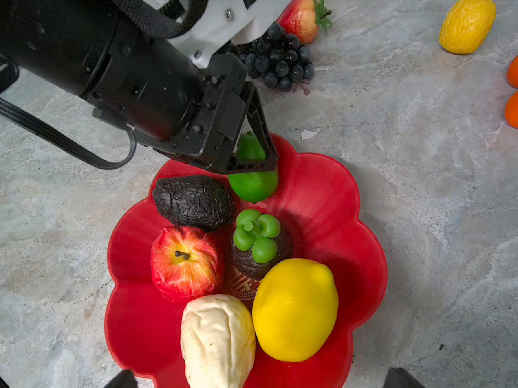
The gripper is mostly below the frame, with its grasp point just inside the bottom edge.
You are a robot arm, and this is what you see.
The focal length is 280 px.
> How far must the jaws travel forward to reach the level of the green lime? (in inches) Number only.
7.3
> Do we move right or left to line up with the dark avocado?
left
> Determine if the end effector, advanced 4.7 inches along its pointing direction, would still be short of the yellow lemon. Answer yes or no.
No
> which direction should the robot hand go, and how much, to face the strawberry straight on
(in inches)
right 2.3, then up 6.2
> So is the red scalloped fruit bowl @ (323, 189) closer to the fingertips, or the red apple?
red apple
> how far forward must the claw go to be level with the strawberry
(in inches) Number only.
15.0
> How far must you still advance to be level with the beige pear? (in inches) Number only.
3.0
